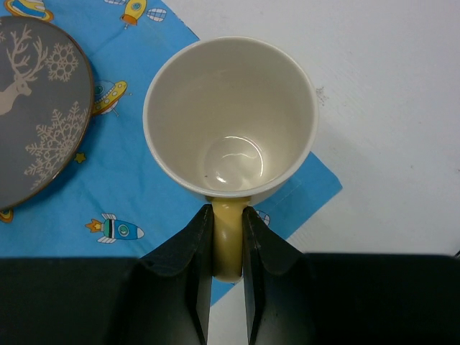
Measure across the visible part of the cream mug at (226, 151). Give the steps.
Actual span ≈ 7.1 cm
Opposite edges: (143, 106), (283, 183)
Apparent span = √((283 - 143)² + (183 - 106)²) = 160 px
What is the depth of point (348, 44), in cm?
28.6
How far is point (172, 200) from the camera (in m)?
0.27
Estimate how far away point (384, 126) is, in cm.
26.5
